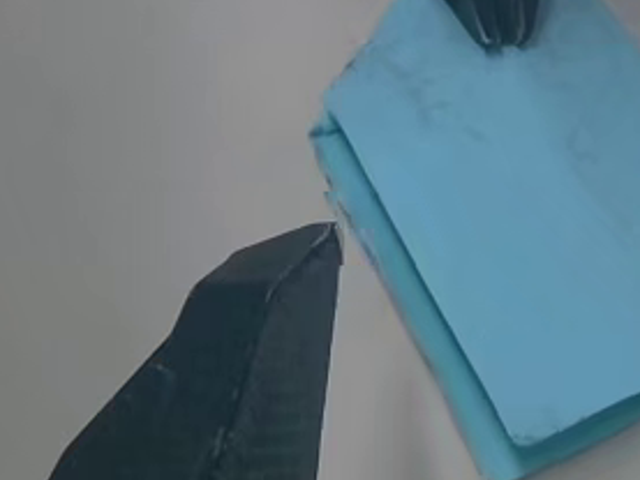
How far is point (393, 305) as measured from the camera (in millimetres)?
169

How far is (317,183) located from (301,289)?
0.095 metres

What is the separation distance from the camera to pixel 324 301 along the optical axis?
0.100 meters

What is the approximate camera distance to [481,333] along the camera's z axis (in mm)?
158

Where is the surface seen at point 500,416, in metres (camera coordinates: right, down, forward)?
(0.030, 0.029, 0.151)

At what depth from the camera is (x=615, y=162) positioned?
175 mm

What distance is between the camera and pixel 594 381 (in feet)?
0.498

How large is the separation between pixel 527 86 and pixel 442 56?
0.020 metres

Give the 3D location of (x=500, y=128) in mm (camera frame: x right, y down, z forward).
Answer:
(36, -23, 180)

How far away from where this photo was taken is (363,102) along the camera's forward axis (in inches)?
7.32

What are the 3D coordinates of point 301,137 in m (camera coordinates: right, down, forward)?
(-0.003, -0.021, 0.190)

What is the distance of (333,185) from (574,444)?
0.218 ft

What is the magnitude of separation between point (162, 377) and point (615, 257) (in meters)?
0.112

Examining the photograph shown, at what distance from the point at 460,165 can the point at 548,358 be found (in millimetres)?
43

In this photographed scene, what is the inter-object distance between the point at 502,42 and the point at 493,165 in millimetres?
32

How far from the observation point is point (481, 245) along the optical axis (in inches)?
6.57

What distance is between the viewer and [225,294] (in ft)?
0.270

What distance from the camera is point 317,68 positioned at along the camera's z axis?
7.83 inches
